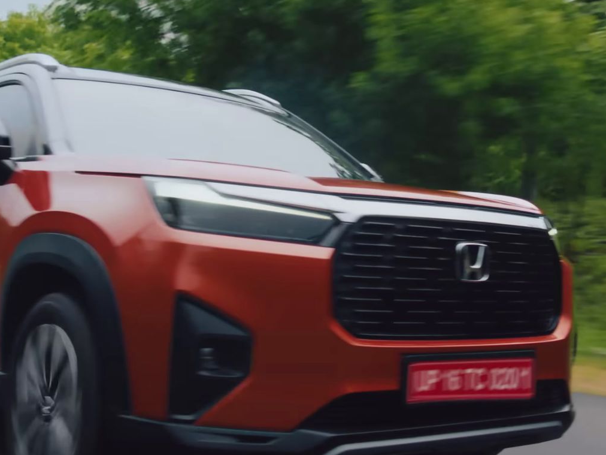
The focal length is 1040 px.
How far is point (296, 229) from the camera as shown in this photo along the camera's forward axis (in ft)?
10.1

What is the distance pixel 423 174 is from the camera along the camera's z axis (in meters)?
11.2

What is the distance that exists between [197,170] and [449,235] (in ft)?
2.74

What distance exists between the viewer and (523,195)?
455 inches

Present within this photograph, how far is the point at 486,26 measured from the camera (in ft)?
31.9

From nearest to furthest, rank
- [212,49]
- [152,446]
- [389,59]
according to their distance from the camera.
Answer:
[152,446] < [389,59] < [212,49]

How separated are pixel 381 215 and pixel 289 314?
44 centimetres

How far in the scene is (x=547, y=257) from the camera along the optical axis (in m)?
3.74

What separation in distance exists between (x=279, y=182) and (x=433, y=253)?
541 millimetres

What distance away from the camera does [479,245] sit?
11.2 feet

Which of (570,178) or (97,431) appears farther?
(570,178)

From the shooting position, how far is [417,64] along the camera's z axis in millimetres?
10109

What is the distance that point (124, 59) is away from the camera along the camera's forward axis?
1412cm

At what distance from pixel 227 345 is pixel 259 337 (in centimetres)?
9

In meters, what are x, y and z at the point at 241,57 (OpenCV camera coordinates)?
(-0.77, -2.14, 13.11)

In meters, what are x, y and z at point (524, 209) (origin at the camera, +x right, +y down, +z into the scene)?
(0.81, -0.07, 3.76)

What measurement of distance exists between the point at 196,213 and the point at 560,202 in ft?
33.2

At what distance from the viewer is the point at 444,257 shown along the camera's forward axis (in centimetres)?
331

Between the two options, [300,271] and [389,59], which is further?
[389,59]

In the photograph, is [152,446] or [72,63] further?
[72,63]

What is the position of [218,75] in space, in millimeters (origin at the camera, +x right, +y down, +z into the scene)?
(-1100, -1979, 13580)

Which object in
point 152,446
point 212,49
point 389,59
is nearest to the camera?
point 152,446

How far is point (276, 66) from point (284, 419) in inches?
390
